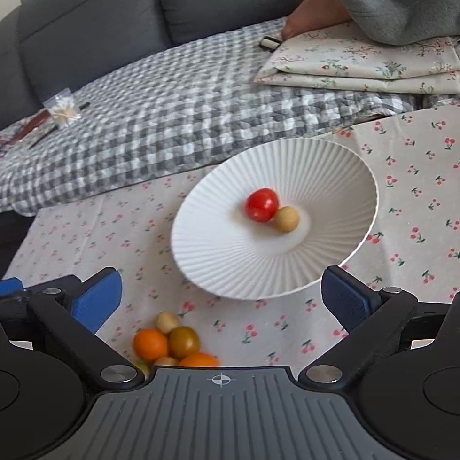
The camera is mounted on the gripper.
Sorting by position in the frame with the highest in the image listed first, which of the orange tomato near (150, 342) or the red tomato near (262, 204) comes first?
[A] the red tomato
[B] the orange tomato
A
Suppose the image were accidentally flipped horizontally. Would the orange tomato near (150, 342) then show up to the right or left of the red tomato near (262, 204)?
[A] right
[B] left
A
Suppose the robot is aiming for the orange tomato near (150, 342) but is positioned above the red tomato near (262, 204) by mistake. To fix this, should it move right or left?
[A] right
[B] left
B
